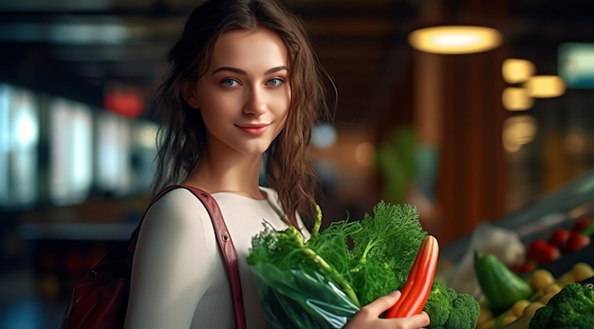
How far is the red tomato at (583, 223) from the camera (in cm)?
261.1
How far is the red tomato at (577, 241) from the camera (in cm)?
248.4
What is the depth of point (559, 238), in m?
2.596
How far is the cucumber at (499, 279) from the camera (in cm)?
205.7
